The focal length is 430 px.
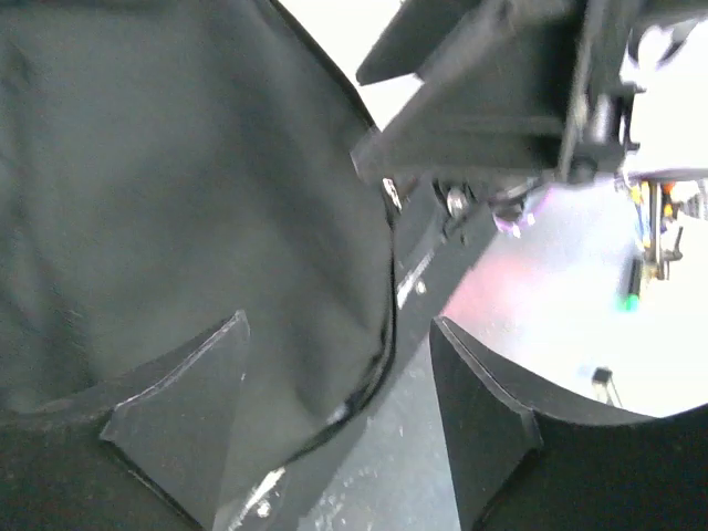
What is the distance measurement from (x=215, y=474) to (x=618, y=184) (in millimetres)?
799

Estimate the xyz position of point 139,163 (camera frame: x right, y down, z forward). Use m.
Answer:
(-0.099, -0.049, 0.196)

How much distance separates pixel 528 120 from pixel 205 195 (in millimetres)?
150

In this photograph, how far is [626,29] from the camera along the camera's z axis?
142 millimetres

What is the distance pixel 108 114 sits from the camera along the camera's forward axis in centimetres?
18.7

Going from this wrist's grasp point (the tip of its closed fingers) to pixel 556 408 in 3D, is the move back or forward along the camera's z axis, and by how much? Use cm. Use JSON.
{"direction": "back", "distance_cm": 7.8}

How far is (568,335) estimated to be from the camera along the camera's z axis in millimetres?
653

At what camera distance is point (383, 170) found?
182mm

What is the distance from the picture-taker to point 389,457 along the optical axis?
430 millimetres

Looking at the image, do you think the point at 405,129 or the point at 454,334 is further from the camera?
the point at 405,129

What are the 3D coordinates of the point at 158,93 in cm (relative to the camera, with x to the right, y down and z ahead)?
(-9.0, -8.0, 19.4)

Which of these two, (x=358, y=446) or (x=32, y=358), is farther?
(x=358, y=446)

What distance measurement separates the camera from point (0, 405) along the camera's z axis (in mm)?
160

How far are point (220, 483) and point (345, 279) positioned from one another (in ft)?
0.506

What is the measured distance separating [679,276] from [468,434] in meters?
1.111

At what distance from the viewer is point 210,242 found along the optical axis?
21.9cm

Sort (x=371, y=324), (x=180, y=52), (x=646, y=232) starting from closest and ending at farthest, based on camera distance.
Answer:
(x=180, y=52), (x=371, y=324), (x=646, y=232)

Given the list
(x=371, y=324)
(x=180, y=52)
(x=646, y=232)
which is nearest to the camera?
(x=180, y=52)

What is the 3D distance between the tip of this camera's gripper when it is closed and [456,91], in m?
0.094

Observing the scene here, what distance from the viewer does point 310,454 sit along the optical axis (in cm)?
36.6

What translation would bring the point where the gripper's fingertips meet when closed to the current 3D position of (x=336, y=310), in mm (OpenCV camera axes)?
(-6, 5, 116)

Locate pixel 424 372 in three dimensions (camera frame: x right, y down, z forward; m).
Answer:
(0.069, 0.105, 0.452)

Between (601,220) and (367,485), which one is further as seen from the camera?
(601,220)

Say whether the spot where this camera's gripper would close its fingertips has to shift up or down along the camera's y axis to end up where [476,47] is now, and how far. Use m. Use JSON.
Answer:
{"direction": "up", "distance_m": 0.093}

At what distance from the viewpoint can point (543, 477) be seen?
2.36 inches

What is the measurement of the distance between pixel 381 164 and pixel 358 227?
7.9 centimetres

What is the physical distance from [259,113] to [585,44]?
0.470 feet
